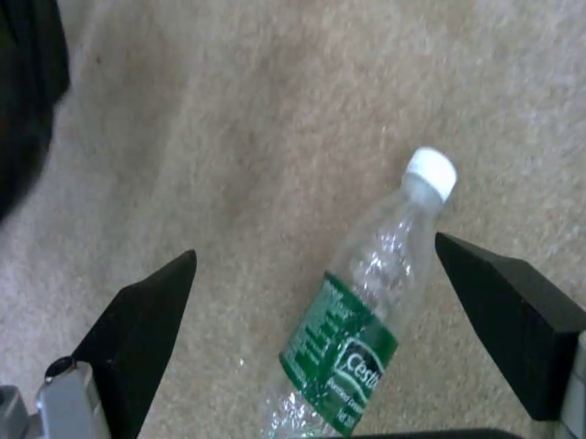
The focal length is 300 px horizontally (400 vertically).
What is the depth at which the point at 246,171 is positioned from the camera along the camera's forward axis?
26.8cm

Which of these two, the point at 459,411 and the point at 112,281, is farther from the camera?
the point at 112,281

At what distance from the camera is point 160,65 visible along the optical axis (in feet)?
1.004

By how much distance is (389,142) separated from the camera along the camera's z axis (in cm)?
24.4

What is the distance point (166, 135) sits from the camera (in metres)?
0.291

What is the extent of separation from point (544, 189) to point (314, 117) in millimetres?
176

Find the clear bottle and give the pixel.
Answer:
(360, 311)

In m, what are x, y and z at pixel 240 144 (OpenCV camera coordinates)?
(-0.047, -0.048, 0.273)

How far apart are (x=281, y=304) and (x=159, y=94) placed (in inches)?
7.83

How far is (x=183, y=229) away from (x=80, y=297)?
115mm

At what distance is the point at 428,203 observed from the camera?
197mm

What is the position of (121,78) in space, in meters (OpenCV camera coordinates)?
(-0.180, -0.108, 0.315)

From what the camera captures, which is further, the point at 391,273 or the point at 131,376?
the point at 391,273

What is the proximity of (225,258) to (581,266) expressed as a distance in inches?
10.22

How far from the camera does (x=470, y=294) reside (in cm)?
10.6

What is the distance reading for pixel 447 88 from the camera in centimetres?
24.0

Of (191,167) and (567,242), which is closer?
(567,242)

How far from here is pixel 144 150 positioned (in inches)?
11.59
